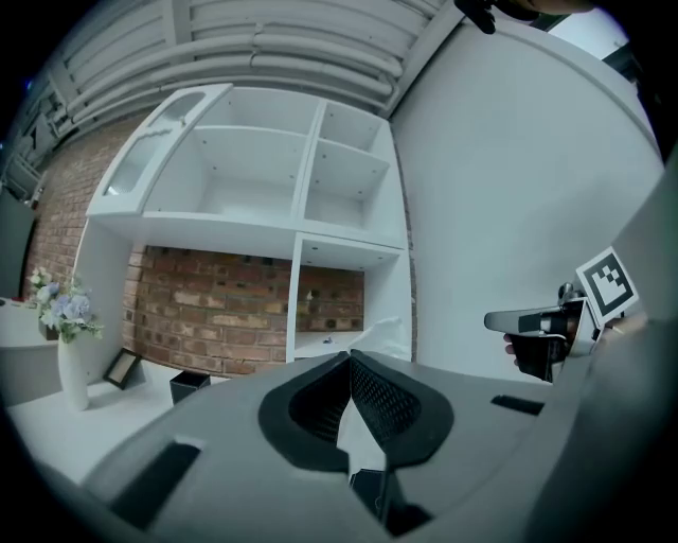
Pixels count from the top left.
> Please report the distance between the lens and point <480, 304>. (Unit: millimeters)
~456mm
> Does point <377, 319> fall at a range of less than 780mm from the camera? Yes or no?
yes
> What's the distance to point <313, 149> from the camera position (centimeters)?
~38.0cm
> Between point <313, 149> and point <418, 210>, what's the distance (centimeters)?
~64.2cm
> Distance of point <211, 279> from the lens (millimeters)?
~489mm
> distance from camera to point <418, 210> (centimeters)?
~78.8cm
